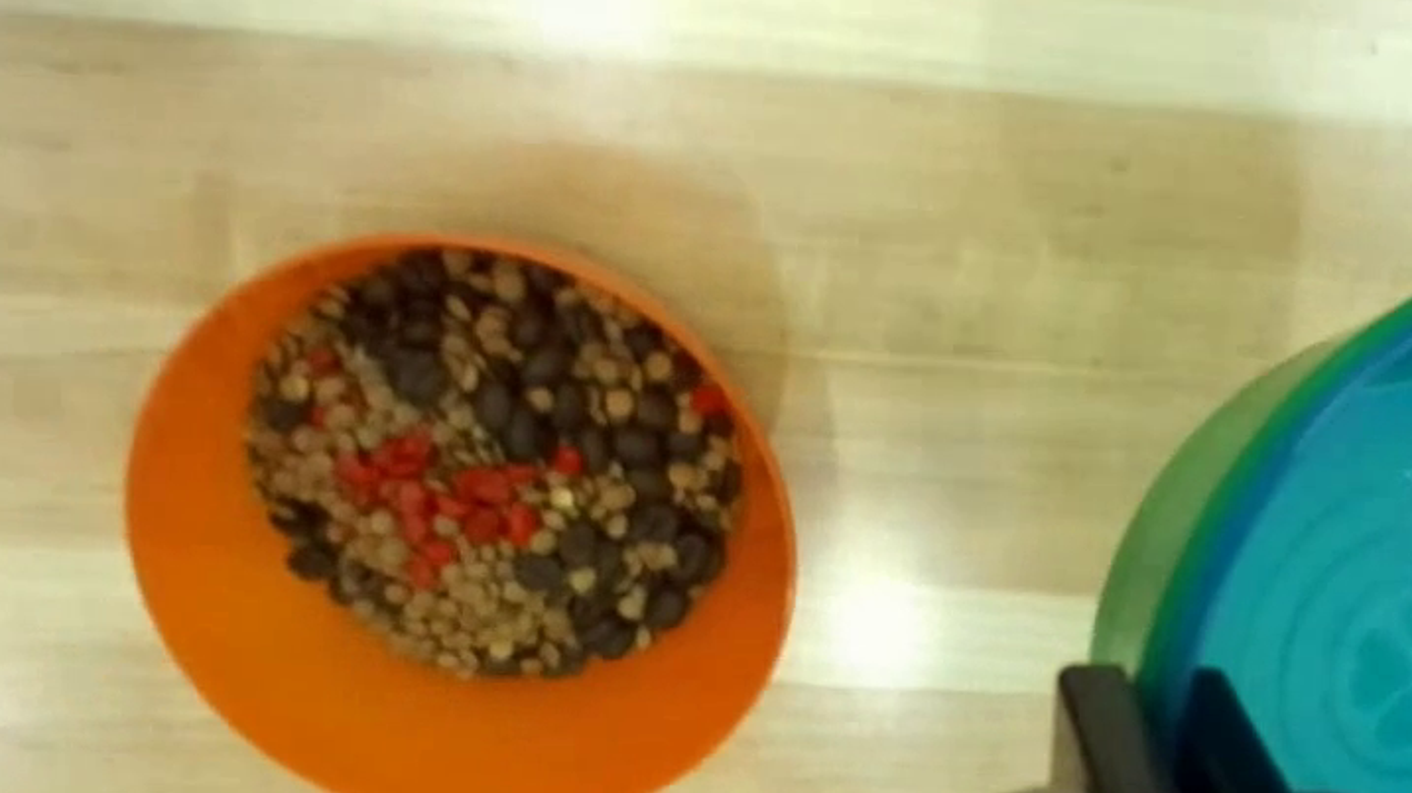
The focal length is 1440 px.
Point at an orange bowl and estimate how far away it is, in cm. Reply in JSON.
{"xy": [501, 752], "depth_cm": 30.2}
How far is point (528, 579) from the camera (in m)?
0.290
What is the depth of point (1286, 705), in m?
0.202
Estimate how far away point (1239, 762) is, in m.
0.144
